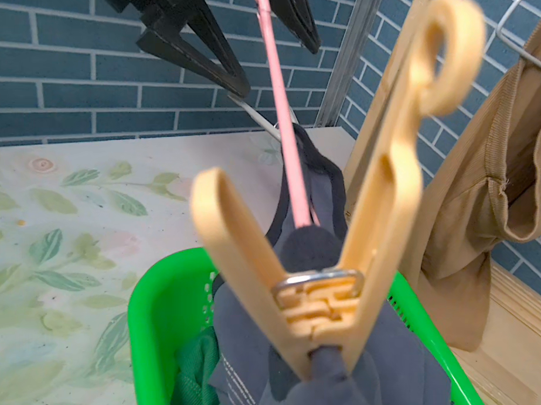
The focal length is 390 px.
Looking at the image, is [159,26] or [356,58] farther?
[356,58]

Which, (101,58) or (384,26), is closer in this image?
(101,58)

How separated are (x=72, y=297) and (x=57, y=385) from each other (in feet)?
0.284

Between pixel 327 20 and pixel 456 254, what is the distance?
1.658 feet

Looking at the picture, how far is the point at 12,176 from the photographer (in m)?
0.516

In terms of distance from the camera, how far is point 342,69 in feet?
2.714

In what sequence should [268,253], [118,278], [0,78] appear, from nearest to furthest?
[268,253], [118,278], [0,78]

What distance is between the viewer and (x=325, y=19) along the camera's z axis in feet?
2.486

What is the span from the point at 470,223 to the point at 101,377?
385mm

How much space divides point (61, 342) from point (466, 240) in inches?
16.43

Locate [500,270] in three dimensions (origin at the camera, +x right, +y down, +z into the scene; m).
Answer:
(0.354, 0.096, 0.551)

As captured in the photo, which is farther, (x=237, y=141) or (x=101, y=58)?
(x=237, y=141)

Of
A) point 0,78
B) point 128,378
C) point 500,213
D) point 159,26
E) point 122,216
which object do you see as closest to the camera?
point 159,26

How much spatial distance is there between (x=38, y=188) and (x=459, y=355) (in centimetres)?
54.8

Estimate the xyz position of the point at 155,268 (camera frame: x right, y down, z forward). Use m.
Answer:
(-0.090, 0.053, 0.341)

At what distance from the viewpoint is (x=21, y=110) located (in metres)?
0.602

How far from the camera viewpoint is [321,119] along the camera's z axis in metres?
0.882

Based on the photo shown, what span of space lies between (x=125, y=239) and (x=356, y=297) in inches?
17.34

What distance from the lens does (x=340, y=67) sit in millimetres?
827

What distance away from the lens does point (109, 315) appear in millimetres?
409

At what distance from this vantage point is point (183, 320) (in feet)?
1.192

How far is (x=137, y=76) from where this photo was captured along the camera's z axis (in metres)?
0.654

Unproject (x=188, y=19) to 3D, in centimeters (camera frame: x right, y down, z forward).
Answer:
(-5.1, -11.3, 29.3)
